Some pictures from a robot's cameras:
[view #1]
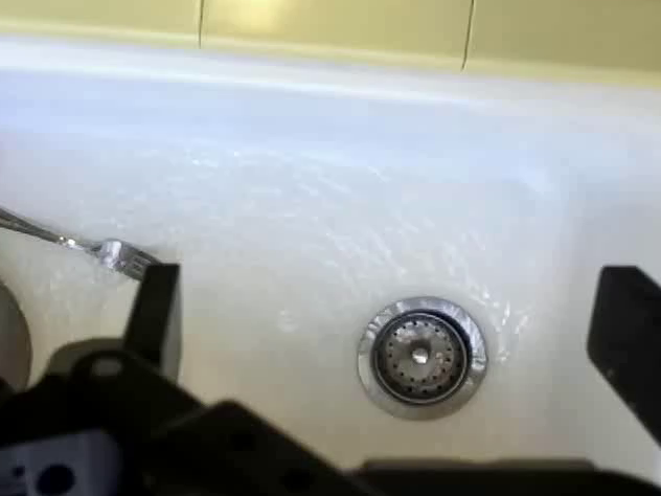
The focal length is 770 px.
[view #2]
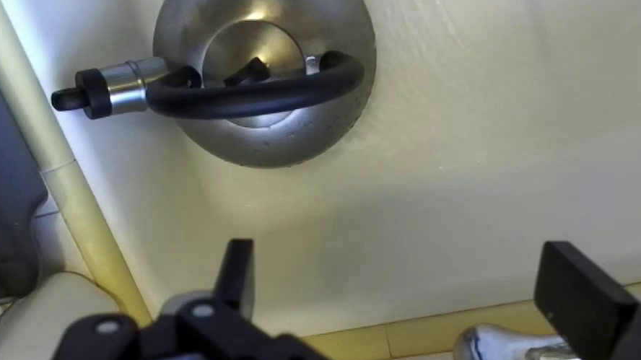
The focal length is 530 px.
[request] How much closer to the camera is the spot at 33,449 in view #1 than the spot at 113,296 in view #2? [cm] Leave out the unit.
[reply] 31.1
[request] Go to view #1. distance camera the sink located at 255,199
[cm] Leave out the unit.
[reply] 65.0
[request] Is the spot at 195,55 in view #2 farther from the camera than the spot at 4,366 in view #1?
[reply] No
